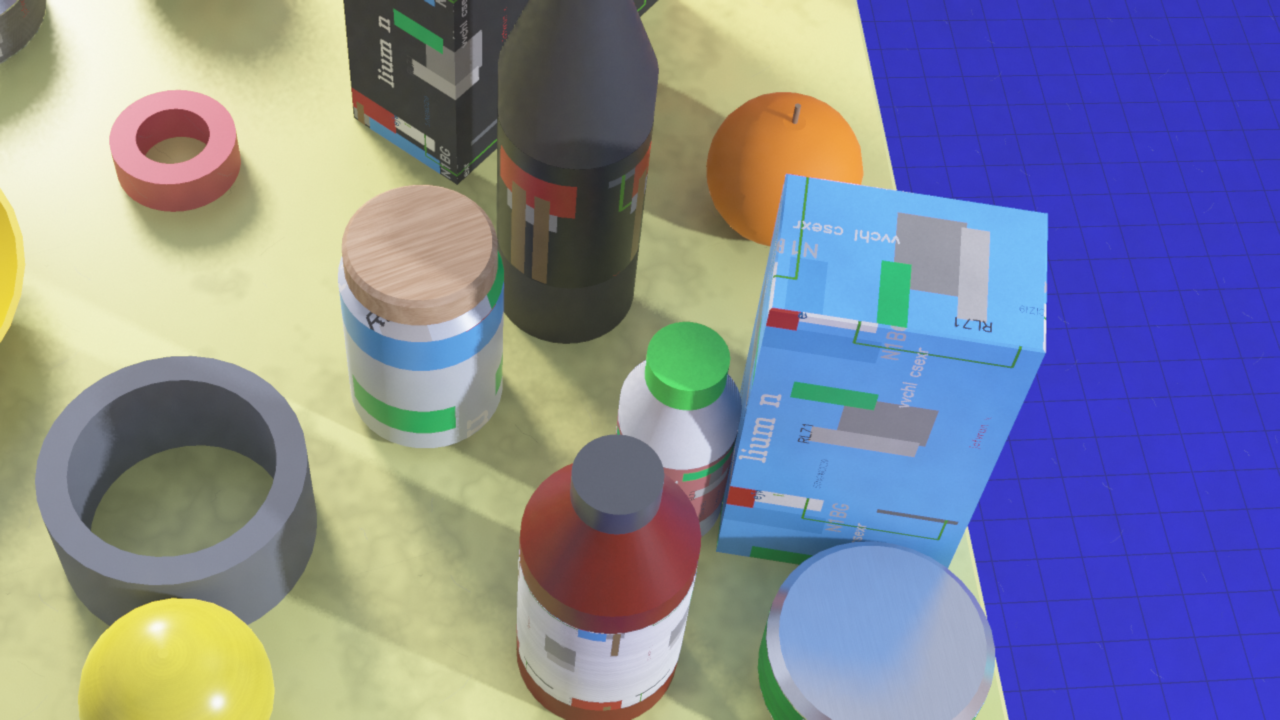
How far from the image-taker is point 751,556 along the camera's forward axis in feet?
2.363

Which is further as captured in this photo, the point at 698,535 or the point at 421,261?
the point at 421,261

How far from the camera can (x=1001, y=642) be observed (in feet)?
5.004

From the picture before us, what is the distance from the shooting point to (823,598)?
2.213ft

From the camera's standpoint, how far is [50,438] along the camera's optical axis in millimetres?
675

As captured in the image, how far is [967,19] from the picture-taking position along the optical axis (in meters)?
1.936

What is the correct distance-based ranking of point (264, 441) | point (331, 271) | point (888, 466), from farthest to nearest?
1. point (331, 271)
2. point (264, 441)
3. point (888, 466)

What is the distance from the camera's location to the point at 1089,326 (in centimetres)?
171.8

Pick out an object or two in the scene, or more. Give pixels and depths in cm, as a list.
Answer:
- jar (422, 315): 66.1 cm
- bottle (605, 582): 59.6 cm

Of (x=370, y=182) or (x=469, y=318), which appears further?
(x=370, y=182)

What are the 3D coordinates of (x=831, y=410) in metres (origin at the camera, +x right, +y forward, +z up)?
(0.066, 0.628, -0.017)

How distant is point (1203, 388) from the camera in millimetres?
1687

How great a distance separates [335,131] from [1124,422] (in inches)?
40.36

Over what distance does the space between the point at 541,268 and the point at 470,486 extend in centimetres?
9.2

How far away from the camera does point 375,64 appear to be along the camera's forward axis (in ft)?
2.596

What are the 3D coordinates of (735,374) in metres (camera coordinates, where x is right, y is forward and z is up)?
(0.041, 0.771, -0.006)

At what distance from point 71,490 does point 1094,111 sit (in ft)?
4.632

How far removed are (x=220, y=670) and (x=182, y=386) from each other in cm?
13.0
